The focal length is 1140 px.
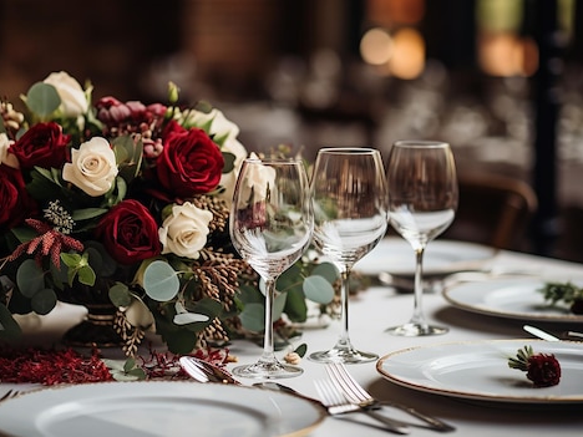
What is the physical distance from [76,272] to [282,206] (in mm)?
270

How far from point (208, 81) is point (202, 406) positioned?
836cm

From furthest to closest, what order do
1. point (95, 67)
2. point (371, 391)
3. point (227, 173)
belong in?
point (95, 67)
point (227, 173)
point (371, 391)

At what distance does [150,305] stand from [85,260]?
100 millimetres

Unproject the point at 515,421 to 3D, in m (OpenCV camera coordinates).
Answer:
(0.22, 0.20, 1.14)

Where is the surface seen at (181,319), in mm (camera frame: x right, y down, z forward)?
(-130, 119, 1340)

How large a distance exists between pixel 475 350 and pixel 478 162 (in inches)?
112

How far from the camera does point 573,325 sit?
1.59 m

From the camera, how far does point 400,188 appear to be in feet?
5.15

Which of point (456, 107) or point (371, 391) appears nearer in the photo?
point (371, 391)

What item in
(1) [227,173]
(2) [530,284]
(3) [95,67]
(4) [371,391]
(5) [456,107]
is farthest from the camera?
(3) [95,67]

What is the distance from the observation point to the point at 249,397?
1.12 meters

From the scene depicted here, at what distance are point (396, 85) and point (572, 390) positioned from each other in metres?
7.15

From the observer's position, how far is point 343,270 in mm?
1382

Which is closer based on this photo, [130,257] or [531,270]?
[130,257]

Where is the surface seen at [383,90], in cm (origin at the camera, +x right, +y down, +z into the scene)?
(65, -90, 803)

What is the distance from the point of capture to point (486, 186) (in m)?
2.70

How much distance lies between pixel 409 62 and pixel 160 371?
10.0m

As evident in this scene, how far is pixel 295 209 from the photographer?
1.26 m

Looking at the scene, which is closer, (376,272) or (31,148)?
(31,148)

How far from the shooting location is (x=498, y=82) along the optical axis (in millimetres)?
7788

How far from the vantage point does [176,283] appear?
136 centimetres

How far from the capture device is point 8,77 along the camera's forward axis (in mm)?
9777
